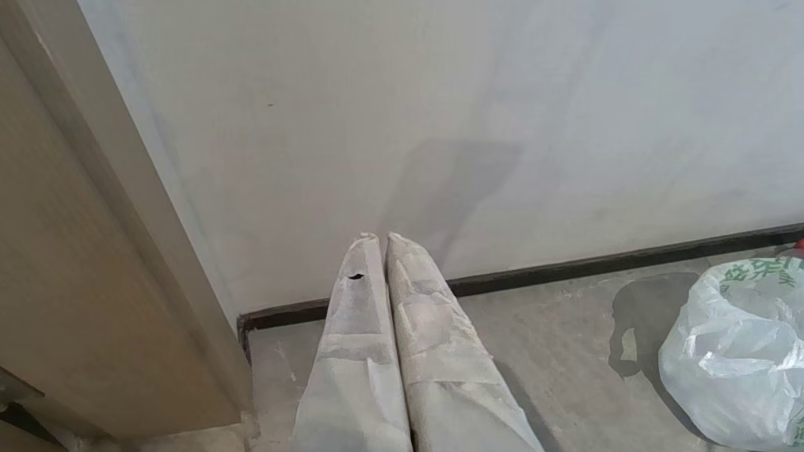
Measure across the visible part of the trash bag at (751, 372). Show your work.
Physical size ≈ 25.9 cm
Endpoints: (751, 259), (751, 450)
Size in the image = 450 - 259 = 191 px
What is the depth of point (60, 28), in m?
0.28
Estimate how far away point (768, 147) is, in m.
0.67
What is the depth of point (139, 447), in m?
0.73
